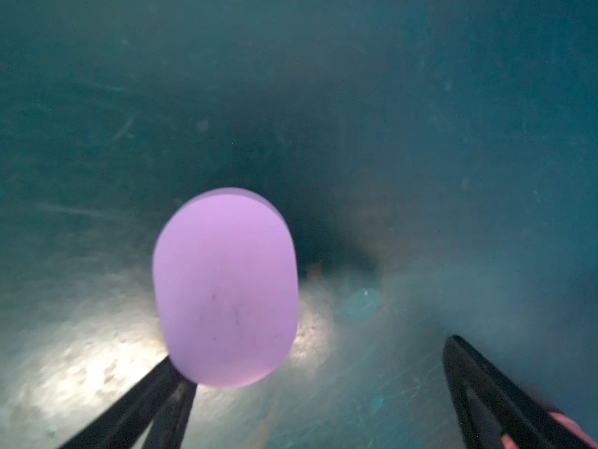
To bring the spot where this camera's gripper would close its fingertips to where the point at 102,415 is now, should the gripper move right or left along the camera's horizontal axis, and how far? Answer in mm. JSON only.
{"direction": "left", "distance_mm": 57}

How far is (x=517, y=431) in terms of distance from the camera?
6.1 cm

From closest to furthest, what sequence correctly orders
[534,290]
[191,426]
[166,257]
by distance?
[166,257], [191,426], [534,290]

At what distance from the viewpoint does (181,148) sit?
88 mm

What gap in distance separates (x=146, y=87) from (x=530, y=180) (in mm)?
172

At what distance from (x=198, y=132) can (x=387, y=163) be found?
0.074m

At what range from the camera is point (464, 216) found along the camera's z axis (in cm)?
11.6

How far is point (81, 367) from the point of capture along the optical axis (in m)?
0.100

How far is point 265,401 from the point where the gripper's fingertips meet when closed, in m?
0.044

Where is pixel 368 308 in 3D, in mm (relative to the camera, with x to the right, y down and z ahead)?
(33, 36, 117)

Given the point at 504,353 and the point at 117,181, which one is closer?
the point at 117,181

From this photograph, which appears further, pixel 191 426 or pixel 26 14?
pixel 191 426

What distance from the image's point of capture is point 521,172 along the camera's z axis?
11.7cm

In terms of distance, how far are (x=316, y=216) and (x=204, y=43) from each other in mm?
68

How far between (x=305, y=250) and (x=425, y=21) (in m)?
0.097

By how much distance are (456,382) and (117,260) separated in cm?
12.5

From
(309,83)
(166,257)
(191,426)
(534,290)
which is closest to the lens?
(166,257)

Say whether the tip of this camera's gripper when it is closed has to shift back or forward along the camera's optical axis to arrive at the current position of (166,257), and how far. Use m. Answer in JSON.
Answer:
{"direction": "back", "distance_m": 0.027}

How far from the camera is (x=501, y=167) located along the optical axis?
114 millimetres

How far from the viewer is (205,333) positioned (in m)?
0.073

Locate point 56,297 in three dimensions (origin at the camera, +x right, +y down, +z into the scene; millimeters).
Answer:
(-82, 23, 93)

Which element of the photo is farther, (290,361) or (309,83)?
(290,361)

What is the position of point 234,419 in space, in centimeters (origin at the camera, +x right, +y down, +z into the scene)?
(-2.7, 7.9, 11.7)

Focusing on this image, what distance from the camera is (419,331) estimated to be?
0.126 m

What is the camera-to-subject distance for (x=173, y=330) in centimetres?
7.4

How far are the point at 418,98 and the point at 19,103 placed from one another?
0.135 meters

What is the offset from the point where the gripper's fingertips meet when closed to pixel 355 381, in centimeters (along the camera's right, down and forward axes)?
(1.6, 2.5, 2.9)
